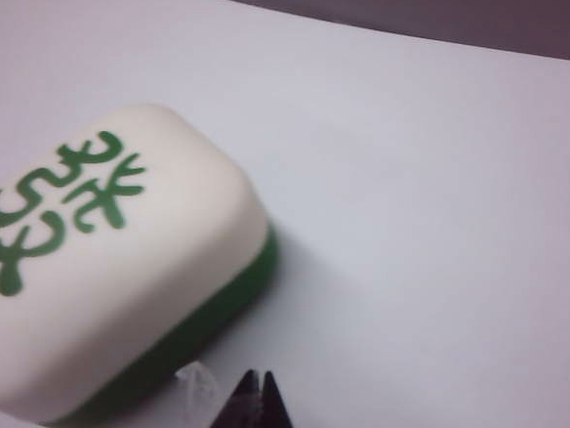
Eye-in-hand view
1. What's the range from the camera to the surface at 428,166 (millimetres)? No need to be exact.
205 millimetres
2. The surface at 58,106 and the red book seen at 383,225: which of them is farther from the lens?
Red book not found
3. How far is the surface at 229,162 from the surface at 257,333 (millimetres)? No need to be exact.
67 millimetres
